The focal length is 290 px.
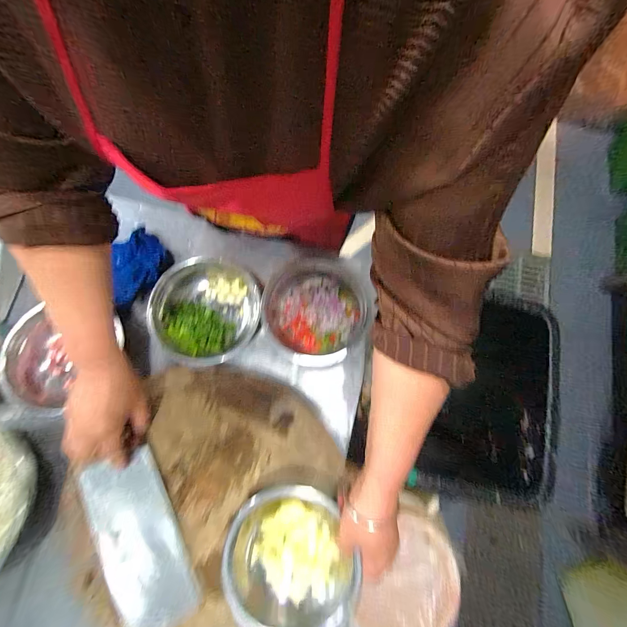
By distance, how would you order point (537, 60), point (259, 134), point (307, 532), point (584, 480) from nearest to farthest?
point (537, 60), point (259, 134), point (307, 532), point (584, 480)

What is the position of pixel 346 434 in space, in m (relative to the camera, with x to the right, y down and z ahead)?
(0.056, 0.206, 0.484)

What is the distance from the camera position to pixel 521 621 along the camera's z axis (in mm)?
1053

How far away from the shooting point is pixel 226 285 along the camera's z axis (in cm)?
52.6

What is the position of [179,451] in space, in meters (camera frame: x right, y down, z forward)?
(-0.201, 0.207, 0.427)

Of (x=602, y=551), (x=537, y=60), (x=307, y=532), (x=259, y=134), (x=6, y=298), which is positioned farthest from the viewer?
(x=602, y=551)

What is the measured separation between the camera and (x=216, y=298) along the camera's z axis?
528 millimetres

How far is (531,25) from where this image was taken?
13.6 centimetres

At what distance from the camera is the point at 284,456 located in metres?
0.425

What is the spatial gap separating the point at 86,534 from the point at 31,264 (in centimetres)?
37.4

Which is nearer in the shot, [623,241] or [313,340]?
[313,340]

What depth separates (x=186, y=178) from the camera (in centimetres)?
24.7

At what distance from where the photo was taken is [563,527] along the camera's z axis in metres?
1.153

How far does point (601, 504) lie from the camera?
43.13 inches

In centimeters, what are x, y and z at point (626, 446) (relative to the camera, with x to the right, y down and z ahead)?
(119.2, 50.9, 108.4)

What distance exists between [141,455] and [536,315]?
2.771ft

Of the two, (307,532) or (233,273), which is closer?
(307,532)

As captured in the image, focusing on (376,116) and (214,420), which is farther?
(214,420)

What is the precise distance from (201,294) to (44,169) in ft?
0.913

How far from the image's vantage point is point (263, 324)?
47.8cm

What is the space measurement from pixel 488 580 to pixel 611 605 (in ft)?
1.183

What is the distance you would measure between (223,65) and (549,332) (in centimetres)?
77.5

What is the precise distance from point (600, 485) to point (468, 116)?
162.6cm
